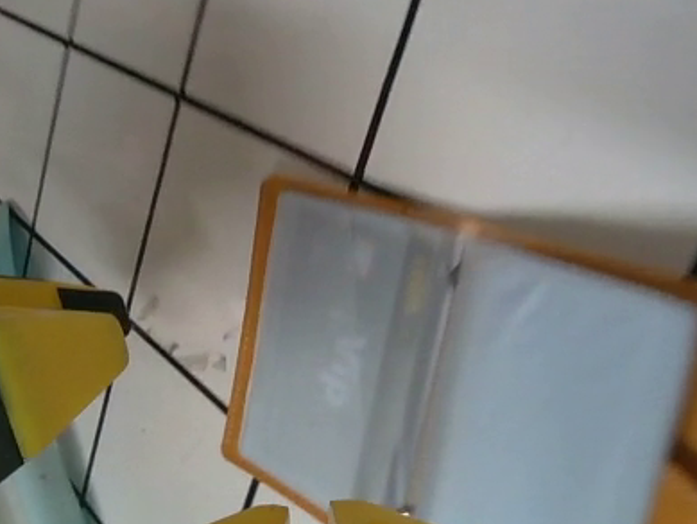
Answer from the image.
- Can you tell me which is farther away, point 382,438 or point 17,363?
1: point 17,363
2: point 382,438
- 2
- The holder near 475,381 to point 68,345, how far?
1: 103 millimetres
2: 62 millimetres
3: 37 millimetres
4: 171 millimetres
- 1
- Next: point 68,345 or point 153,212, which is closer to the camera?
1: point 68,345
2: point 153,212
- 1
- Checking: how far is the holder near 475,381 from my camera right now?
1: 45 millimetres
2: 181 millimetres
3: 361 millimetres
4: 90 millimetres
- 2
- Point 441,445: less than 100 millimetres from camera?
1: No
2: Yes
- 1
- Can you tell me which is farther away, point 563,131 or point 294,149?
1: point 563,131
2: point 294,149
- 2
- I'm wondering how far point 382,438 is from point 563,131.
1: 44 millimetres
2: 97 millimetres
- 2
